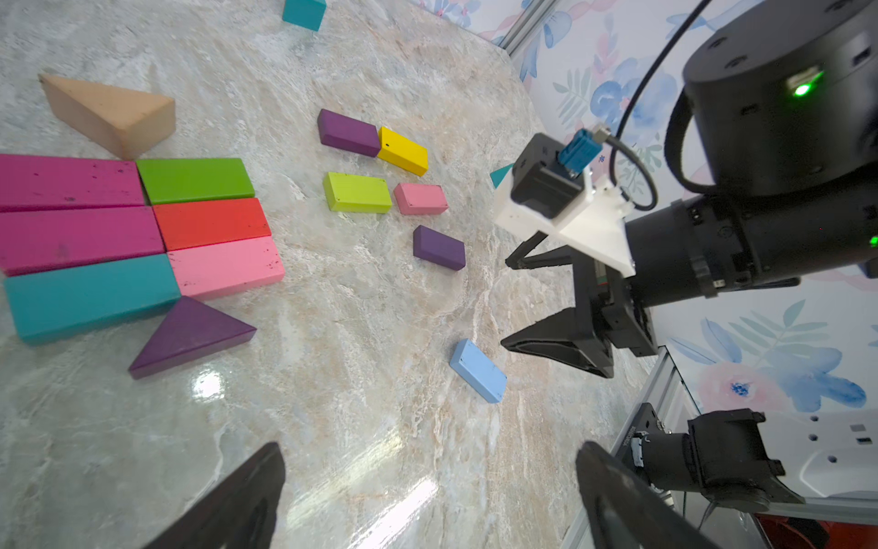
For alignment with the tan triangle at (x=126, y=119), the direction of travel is left.
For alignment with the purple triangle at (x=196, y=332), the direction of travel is left.
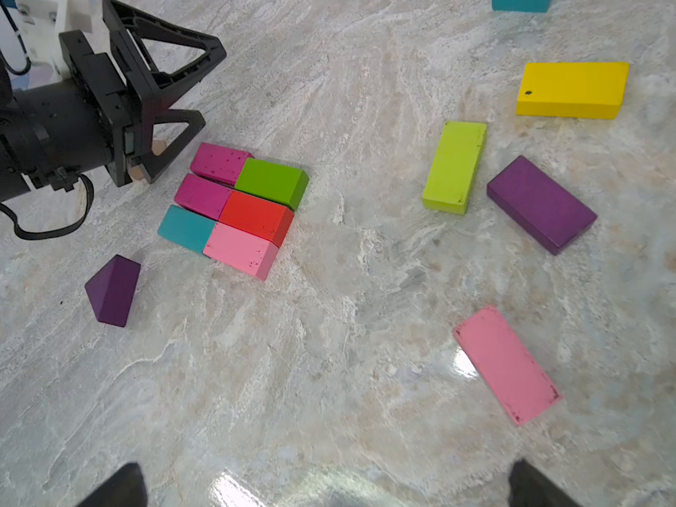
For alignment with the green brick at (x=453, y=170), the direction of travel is right.
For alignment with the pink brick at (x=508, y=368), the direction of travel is right.
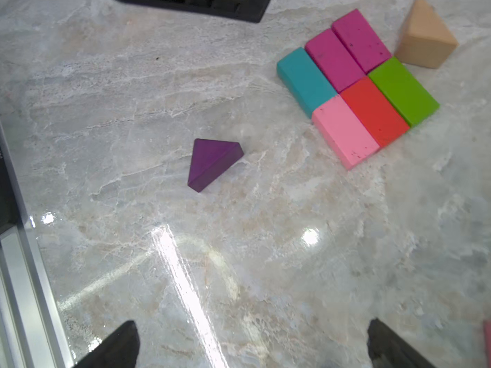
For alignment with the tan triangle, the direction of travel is right.
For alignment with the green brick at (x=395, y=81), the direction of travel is right.
